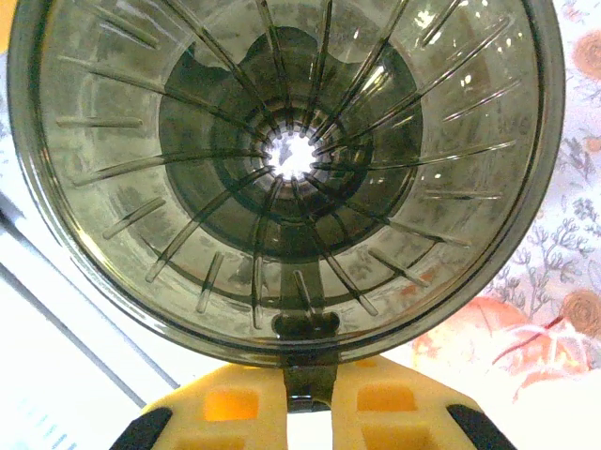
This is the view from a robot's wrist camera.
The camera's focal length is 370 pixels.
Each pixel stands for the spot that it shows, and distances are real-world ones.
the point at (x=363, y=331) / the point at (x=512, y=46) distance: 7.2 centimetres
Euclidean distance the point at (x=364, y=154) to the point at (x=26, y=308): 31.5 centimetres
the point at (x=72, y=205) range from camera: 7.7 centimetres
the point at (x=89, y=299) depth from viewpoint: 30.0 centimetres
